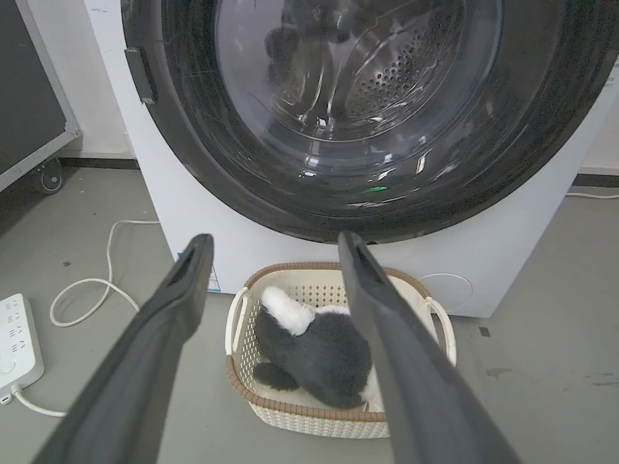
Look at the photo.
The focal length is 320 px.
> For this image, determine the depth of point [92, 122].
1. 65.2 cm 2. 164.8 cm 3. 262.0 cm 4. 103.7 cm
4.
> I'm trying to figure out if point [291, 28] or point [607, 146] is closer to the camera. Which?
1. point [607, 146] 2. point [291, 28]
2.
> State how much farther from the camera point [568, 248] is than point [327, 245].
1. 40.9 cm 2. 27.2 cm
2.
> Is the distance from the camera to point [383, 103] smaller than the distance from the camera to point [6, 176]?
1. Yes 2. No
1.
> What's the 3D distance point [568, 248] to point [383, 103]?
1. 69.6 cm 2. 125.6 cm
1.
